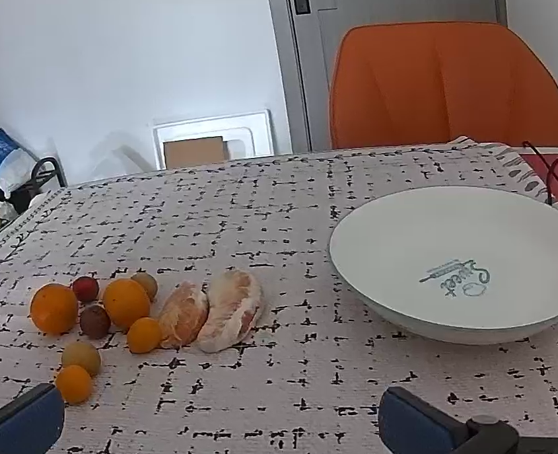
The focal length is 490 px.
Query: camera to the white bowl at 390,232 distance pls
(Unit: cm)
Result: It's roughly 40.8 cm from the lens.
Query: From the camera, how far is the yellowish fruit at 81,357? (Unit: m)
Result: That's 0.307 m.
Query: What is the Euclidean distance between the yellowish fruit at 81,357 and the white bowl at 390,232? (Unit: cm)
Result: Looks like 26.2 cm.
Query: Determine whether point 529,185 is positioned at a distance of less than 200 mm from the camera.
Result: No
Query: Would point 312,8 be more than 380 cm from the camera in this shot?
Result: No
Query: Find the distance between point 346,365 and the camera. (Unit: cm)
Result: Depth: 29.8 cm.
